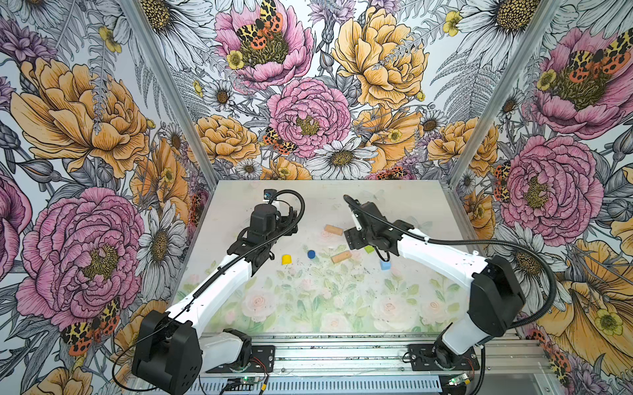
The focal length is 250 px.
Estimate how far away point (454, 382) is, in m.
0.727
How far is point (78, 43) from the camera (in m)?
0.569
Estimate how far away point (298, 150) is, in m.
1.123
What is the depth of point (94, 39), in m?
0.609
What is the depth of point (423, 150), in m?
1.146
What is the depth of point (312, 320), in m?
0.825
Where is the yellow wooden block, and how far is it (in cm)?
(286, 259), 95.9 cm
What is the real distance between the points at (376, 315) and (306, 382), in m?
0.291
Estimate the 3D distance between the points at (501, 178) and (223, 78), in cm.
109.5
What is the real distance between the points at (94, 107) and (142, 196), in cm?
26.5
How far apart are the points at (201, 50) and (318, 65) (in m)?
0.386
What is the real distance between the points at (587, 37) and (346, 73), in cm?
64.6
